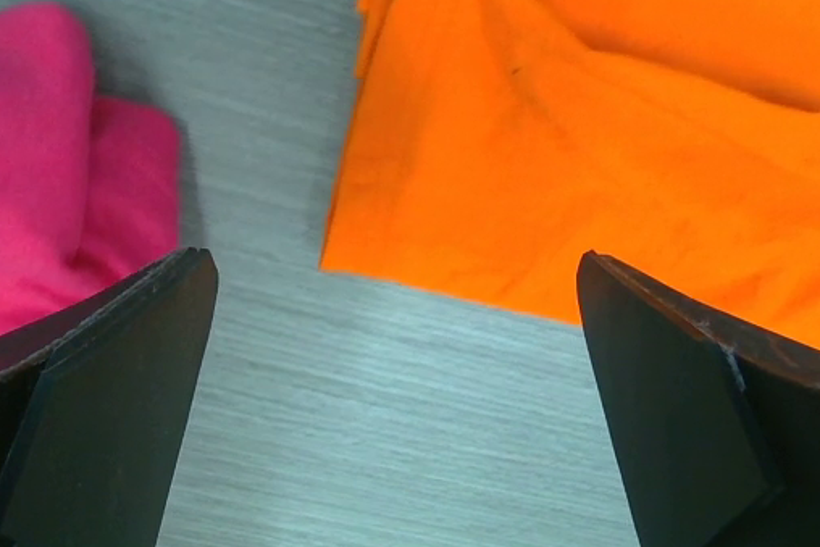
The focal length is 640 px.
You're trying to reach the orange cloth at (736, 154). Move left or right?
right
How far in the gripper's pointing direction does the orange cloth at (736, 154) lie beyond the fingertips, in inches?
2.6 in
